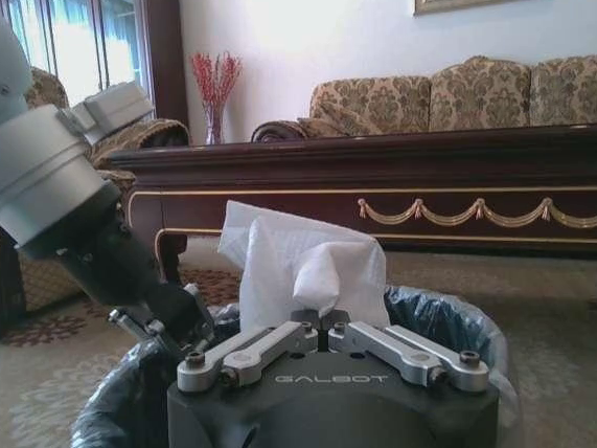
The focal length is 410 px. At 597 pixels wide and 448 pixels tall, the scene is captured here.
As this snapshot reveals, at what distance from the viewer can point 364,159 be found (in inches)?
31.58

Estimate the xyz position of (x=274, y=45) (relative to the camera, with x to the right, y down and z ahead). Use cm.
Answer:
(-17.7, -131.4, 300.0)

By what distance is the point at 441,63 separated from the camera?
262.8 centimetres

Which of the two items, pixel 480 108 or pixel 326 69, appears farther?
pixel 326 69

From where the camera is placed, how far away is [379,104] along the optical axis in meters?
2.49

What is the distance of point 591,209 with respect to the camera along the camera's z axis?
692 mm

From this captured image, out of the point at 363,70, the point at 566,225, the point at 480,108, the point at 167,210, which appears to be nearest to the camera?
the point at 566,225

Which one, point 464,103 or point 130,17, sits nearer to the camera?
point 464,103

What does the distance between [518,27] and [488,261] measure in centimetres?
158.9

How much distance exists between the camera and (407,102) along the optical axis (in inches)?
96.12

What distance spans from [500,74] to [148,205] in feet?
6.93

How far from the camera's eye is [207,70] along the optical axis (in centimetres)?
298.3

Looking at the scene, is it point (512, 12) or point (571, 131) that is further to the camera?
point (512, 12)

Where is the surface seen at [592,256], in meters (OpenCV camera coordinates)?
(1.224, 0.137, 1.694)

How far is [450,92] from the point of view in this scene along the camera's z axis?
2.37 meters

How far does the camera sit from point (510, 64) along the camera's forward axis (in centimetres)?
229.6

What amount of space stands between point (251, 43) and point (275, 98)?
458 millimetres

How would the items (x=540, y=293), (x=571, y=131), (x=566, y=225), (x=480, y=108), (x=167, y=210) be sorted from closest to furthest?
(x=571, y=131) < (x=566, y=225) < (x=167, y=210) < (x=540, y=293) < (x=480, y=108)

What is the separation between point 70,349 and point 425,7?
269.8cm

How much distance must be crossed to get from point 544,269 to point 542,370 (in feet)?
2.84

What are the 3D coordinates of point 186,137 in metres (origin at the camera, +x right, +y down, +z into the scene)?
(-0.512, -0.395, 1.868)

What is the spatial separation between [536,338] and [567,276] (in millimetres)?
629

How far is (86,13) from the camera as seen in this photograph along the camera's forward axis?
10.121ft
